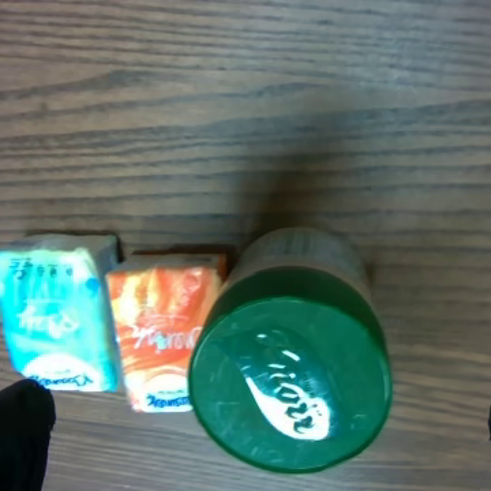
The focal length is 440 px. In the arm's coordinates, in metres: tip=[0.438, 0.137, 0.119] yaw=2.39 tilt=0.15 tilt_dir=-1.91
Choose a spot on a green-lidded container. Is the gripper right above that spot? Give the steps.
Green-lidded container: at (291, 388)
Where the gripper would land: (287, 327)
Error right in the picture ≈ 0.001 m
Error up in the picture ≈ -0.019 m
Picture right, in the arm's axes = (cos(yaw), sin(yaw)) = (cos(2.39), sin(2.39)) = (-0.731, 0.683)
Picture up, in the arm's axes = (-sin(yaw), cos(yaw)) = (-0.683, -0.731)
Move = error right * picture right + error up * picture up = 0.001 * (-0.731, 0.683) + (-0.019) * (-0.683, -0.731) = (0.012, 0.015) m
Target = tip + move = (0.438, 0.137) + (0.012, 0.015) = (0.450, 0.152) m
Length of the move = sqrt(0.012^2 + 0.015^2) = 0.019 m
Lined up (within 0.02 m)? 0.019 < 0.02, so yes
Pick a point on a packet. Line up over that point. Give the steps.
Packet: at (52, 266)
Where the gripper would land: (287, 327)
Error right in the picture ≈ -0.107 m
Error up in the picture ≈ -0.006 m (measured in the arm's xy plane; from this camera angle, the point appears above the landing spot)
Picture right, in the arm's axes = (cos(yaw), sin(yaw)) = (cos(2.39), sin(2.39)) = (-0.731, 0.683)
Picture up, in the arm's axes = (-sin(yaw), cos(yaw)) = (-0.683, -0.731)
Move = error right * picture right + error up * picture up = -0.107 * (-0.731, 0.683) + (-0.006) * (-0.683, -0.731) = (0.082, -0.069) m
Target = tip + move = (0.438, 0.137) + (0.082, -0.069) = (0.520, 0.068) m
Length of the move = sqrt(0.082^2 + (-0.069)^2) = 0.107 m
Lined up before moving (within 0.02 m)? 0.107 >= 0.02, so no
